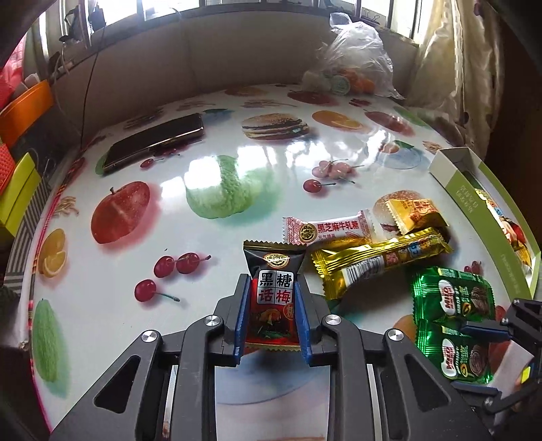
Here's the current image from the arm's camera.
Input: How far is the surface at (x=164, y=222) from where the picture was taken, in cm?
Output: 17.1 cm
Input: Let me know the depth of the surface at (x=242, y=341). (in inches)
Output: 3.1 in
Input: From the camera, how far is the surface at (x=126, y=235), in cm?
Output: 16.2 cm
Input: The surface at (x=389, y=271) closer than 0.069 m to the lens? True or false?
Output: false
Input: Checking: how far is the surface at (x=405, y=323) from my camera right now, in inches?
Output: 4.7 in
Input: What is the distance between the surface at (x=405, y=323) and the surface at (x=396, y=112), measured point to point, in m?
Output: 0.426 m
